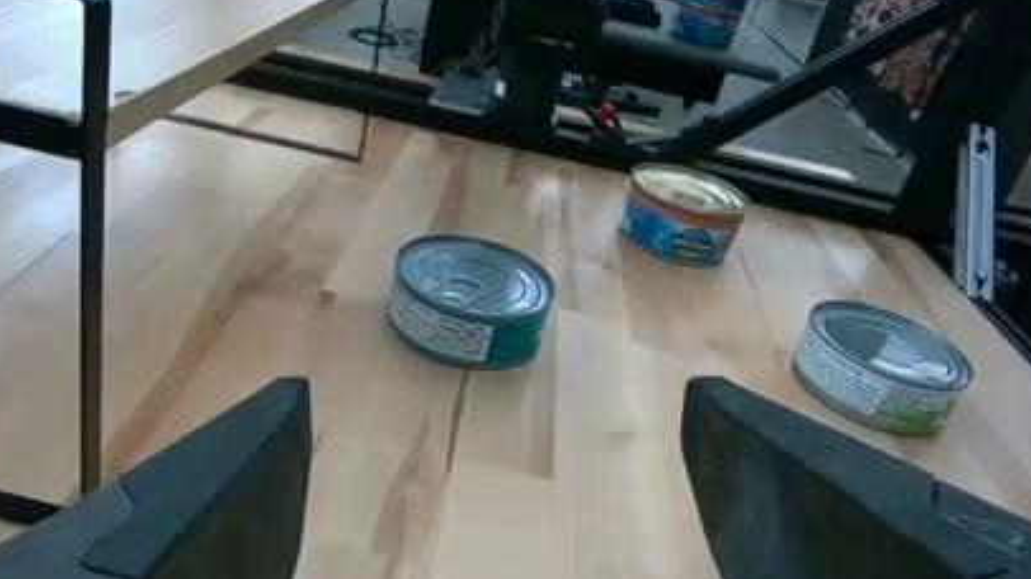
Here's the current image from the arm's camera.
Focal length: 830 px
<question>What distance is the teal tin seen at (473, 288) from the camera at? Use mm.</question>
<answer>It's about 422 mm away.</answer>
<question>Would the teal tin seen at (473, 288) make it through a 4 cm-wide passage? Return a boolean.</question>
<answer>False</answer>
